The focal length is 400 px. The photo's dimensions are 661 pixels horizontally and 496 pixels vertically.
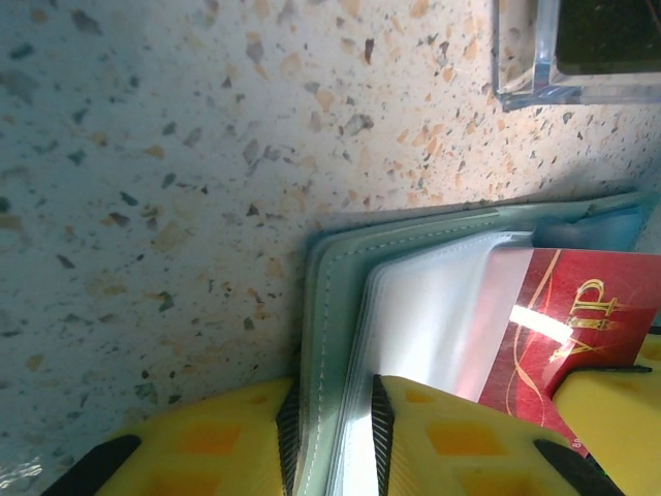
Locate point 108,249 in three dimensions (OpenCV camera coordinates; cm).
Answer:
(-3.1, 0.0, 5.6)

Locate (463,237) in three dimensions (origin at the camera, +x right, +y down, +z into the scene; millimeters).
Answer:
(32, -2, 96)

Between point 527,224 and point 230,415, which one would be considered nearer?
point 230,415

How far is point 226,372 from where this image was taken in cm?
7.9

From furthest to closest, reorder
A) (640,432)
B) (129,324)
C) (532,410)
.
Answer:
(532,410)
(640,432)
(129,324)

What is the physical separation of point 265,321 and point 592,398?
0.337 ft

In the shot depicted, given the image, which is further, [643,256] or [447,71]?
[643,256]

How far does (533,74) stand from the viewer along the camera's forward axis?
0.08 m

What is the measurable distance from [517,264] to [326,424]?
2.49 inches

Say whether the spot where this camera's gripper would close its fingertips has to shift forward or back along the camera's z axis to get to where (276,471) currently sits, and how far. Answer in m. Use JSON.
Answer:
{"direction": "back", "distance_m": 0.031}

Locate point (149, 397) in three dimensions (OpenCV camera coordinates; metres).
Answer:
(-0.032, 0.027, 0.071)

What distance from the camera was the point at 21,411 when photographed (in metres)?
0.06

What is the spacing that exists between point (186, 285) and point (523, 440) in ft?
0.19

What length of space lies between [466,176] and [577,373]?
7.7 cm

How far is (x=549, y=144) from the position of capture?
109 mm

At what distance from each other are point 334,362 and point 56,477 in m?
0.05

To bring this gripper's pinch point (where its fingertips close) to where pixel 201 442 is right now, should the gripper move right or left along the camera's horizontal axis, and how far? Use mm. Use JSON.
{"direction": "left", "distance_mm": 21}

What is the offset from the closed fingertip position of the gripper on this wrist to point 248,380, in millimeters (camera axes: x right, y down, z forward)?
(-18, -7, -10)

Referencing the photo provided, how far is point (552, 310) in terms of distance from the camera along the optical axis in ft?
0.37

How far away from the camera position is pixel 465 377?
11.7 centimetres

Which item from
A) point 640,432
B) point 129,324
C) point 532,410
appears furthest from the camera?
point 532,410

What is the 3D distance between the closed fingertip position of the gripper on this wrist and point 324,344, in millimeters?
18

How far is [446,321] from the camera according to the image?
100mm

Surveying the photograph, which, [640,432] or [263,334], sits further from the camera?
[640,432]

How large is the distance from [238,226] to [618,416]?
0.386ft

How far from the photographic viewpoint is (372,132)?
74mm

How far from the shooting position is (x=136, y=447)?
0.06m
